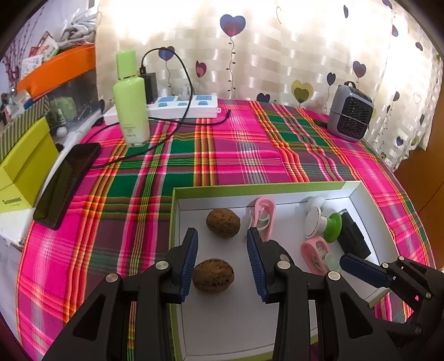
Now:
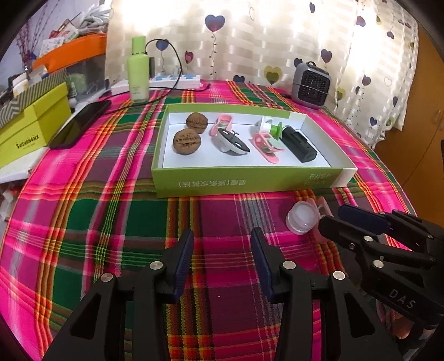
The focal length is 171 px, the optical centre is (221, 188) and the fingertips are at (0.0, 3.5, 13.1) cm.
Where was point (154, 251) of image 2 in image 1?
out of view
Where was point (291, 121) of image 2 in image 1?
[343, 191]
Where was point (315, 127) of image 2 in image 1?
[366, 197]
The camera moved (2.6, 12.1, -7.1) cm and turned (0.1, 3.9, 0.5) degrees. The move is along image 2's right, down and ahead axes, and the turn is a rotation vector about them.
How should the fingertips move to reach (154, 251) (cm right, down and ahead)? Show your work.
In image 1: out of view, so can't triangulate
Depth by eye: about 12.0 cm
Right of the camera: about -5.2 cm
Down from the camera: about 4.9 cm
From the fingertips = (right, down, depth) - fingertips = (-5.2, 4.9, 12.0) - (0.0, 3.5, 13.1) = (-5.2, 1.4, -1.1) cm
If I closed now, would that point be between the fingertips? no
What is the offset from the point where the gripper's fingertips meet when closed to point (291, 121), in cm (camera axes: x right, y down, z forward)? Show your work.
In image 1: (343, 191)
Lens distortion: too large to triangulate
Depth by eye: about 26.8 cm
Right of the camera: about 12.3 cm
Down from the camera: about -11.9 cm
From the fingertips = (right, down, depth) - fingertips = (12.3, -11.9, 26.8) - (0.0, 3.5, 13.1) = (12.3, -15.4, 13.7) cm
If I closed now, would that point be between the fingertips? no
